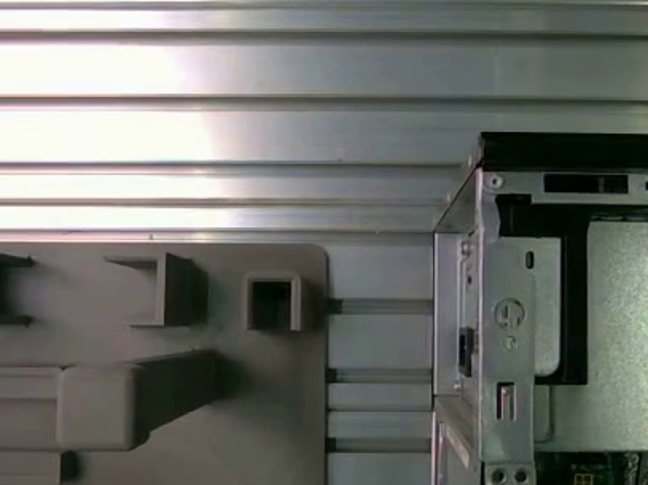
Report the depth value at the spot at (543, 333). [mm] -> 188 mm.
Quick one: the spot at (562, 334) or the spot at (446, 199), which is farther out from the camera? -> The spot at (446, 199).
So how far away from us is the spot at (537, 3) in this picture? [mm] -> 377 mm.
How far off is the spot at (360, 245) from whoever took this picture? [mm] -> 368 mm.
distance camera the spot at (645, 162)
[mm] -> 192 mm.
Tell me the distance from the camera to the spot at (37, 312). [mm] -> 374 mm.
